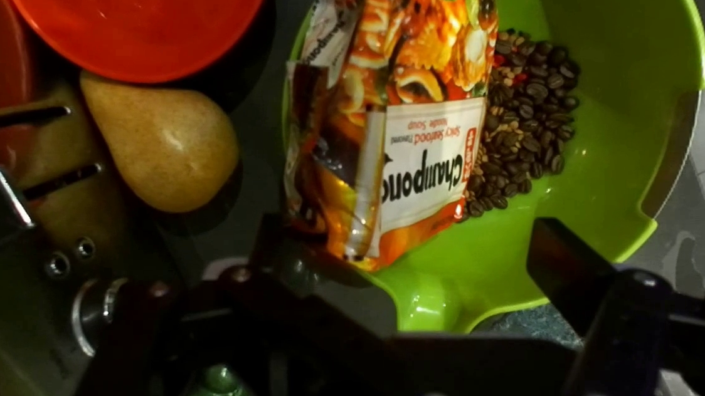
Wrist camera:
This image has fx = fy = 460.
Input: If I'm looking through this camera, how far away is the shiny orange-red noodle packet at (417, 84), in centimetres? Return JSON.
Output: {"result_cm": 18.4}
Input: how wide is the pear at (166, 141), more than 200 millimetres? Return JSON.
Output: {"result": false}
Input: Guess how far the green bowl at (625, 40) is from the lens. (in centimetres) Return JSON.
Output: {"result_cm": 23.2}
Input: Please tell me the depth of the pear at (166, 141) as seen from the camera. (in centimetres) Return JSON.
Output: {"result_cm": 24.4}
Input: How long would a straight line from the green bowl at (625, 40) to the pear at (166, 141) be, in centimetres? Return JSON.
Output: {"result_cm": 24.1}
